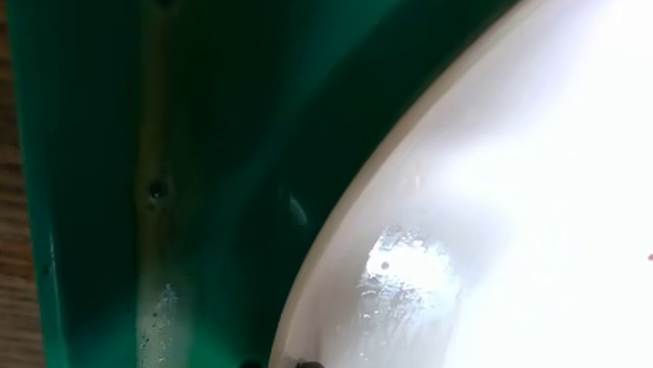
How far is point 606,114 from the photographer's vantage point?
82 mm

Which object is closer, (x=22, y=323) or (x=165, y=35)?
(x=165, y=35)

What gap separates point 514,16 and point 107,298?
3.07 inches

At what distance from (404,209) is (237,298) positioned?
0.034 metres

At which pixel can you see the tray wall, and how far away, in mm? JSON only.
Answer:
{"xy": [91, 159], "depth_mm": 74}

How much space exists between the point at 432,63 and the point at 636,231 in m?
0.049

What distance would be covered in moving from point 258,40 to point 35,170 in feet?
0.125

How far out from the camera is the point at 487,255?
0.298 feet

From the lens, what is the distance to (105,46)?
0.220 feet

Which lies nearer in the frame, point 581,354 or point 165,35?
point 165,35

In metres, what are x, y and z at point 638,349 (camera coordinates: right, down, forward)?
(0.062, 0.033, 0.105)

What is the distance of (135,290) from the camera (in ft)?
0.282

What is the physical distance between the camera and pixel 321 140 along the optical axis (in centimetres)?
8.0

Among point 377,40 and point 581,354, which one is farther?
point 581,354

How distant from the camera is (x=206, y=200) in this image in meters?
0.081

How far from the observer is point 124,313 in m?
0.088

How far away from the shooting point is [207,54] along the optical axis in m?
0.071

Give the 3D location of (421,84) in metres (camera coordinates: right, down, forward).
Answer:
(0.014, -0.015, 0.078)
